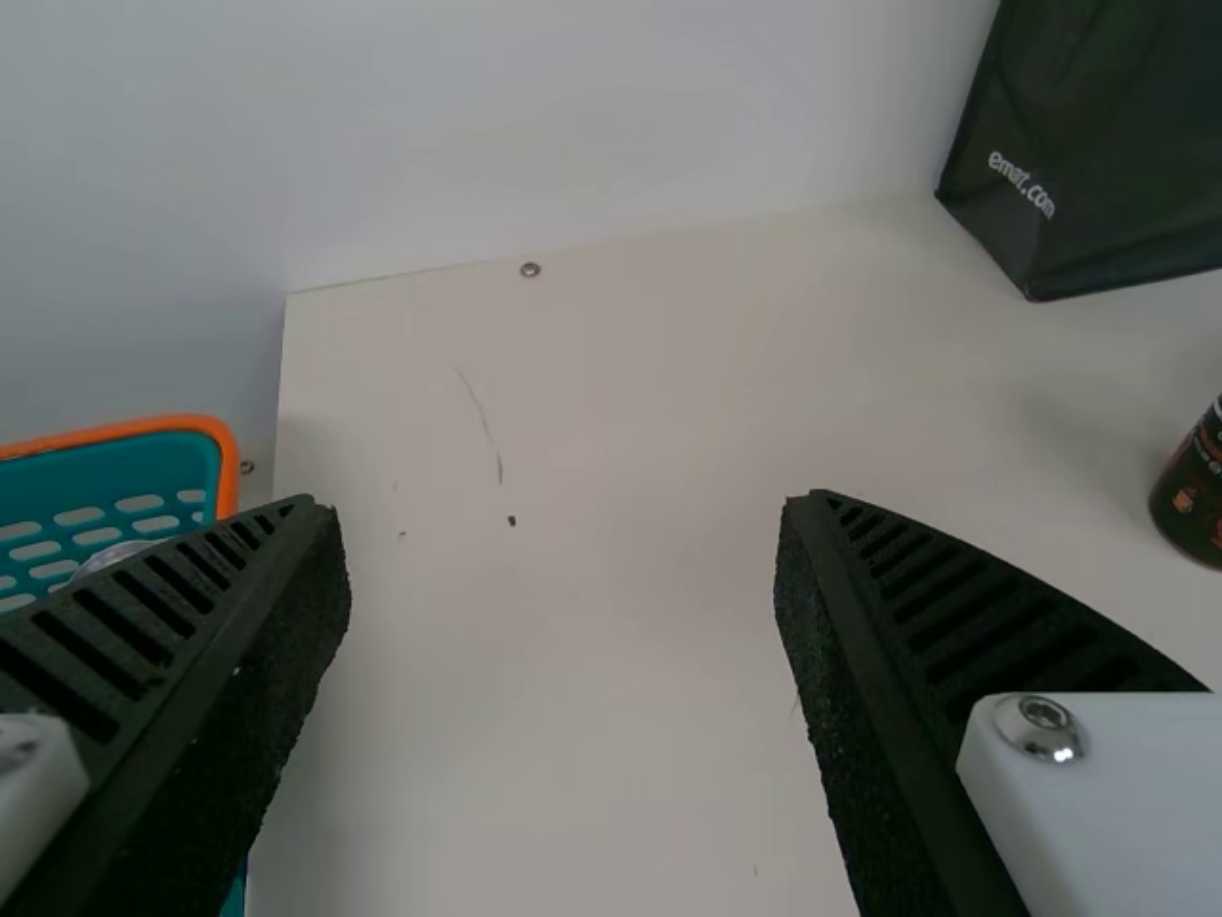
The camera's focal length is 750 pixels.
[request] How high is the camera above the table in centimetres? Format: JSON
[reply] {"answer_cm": 33.4}
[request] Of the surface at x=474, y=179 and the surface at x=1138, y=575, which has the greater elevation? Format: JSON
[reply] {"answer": "surface at x=474, y=179"}
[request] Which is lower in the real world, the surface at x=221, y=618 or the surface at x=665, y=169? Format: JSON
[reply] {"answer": "surface at x=665, y=169"}
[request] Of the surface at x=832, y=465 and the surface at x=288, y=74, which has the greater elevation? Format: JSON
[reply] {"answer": "surface at x=288, y=74"}
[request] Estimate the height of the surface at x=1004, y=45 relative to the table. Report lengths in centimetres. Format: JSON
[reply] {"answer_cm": 11.7}
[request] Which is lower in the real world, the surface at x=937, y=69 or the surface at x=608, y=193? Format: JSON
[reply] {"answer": "surface at x=608, y=193"}
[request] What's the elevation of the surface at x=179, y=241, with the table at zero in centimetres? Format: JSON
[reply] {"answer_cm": 5.1}
